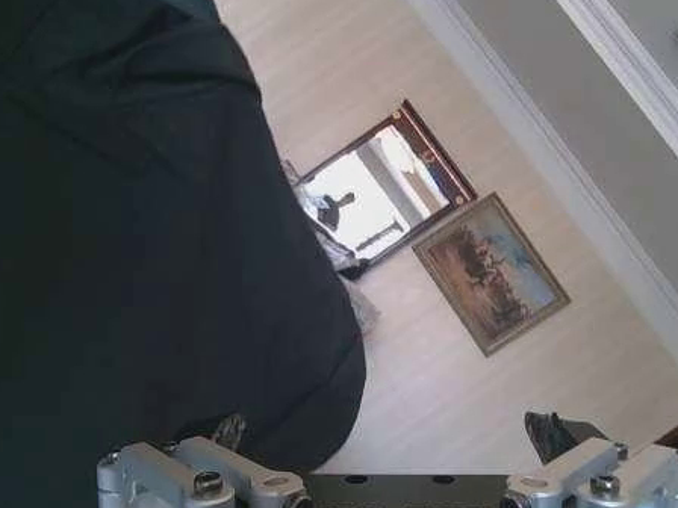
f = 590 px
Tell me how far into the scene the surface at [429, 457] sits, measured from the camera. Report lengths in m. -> 3.518
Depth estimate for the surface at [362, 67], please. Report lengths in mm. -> 3845
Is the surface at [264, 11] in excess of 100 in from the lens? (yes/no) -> Yes
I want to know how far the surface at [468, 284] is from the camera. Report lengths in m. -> 3.601
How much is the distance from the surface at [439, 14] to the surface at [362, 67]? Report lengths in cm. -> 59.6
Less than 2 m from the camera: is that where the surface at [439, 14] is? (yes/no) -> No
